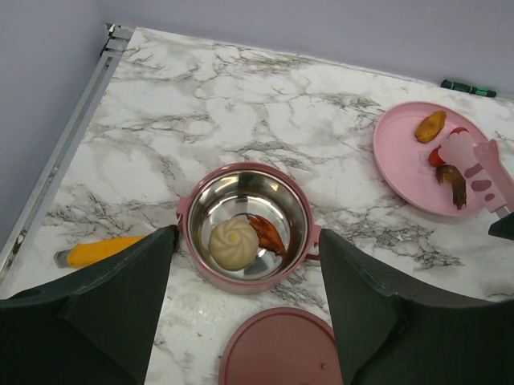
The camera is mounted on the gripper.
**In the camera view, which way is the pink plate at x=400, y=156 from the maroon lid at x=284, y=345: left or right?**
right

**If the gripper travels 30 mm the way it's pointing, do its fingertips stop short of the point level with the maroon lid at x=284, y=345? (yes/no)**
no

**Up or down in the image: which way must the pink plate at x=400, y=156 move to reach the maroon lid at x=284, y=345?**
down

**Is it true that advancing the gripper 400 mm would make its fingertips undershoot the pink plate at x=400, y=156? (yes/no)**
no

